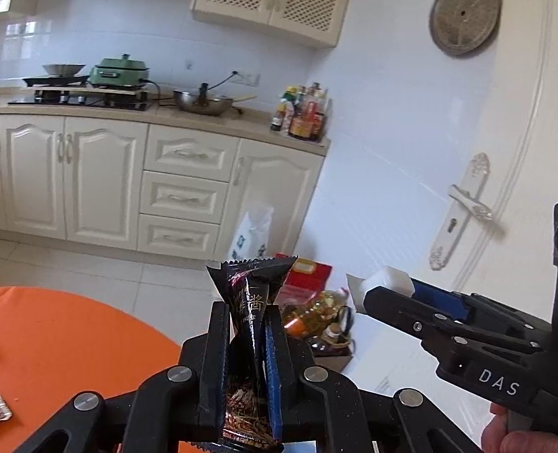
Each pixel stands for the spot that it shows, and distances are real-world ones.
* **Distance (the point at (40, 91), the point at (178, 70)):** 80.6 cm.
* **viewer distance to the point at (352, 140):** 124.0 cm.
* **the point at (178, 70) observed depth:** 160.3 cm.
